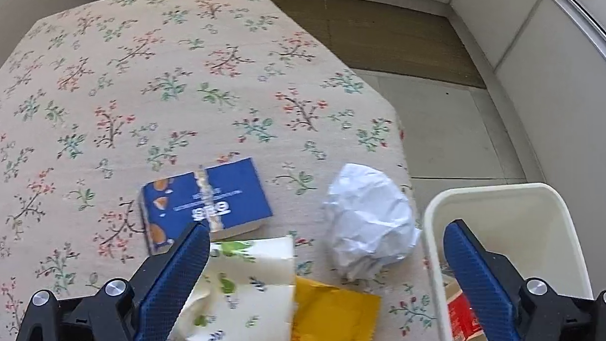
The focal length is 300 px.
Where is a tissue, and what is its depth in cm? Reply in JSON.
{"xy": [373, 230], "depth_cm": 18.3}
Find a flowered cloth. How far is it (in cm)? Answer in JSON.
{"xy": [116, 94], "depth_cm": 26.9}
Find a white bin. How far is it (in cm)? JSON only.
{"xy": [524, 224], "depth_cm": 33.7}
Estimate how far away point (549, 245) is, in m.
0.30
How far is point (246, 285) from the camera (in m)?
0.16
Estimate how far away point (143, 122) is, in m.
0.26
